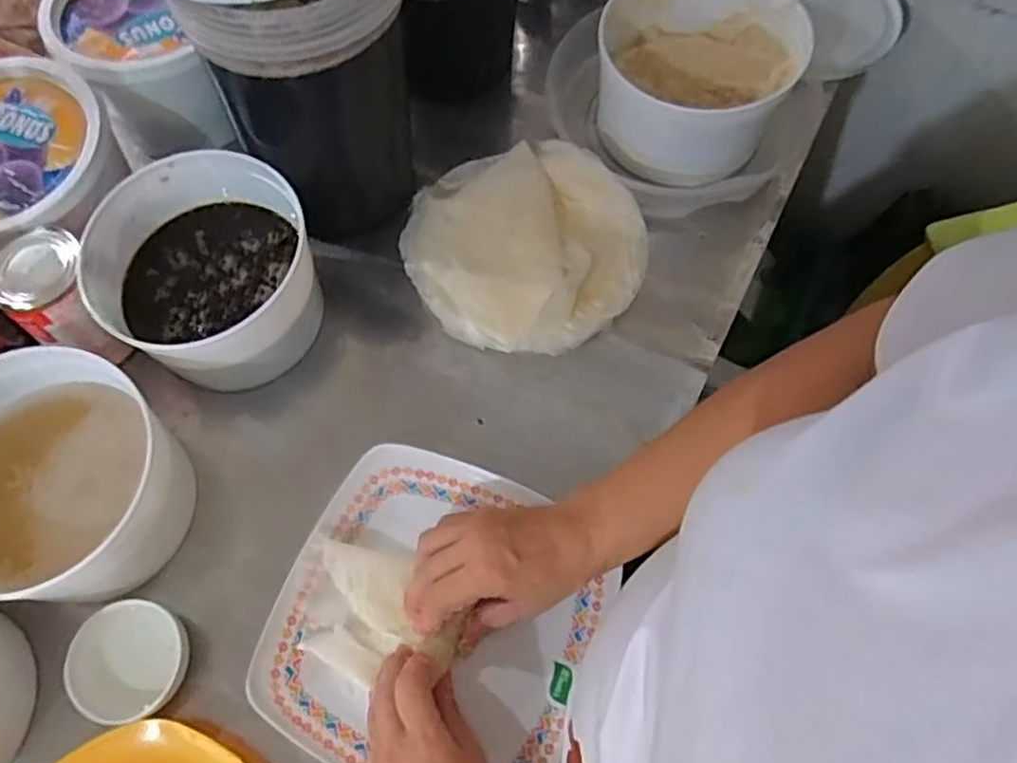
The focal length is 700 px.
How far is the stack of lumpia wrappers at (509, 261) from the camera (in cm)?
60.8
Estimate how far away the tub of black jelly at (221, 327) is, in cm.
56.6
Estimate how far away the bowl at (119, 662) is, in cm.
48.4
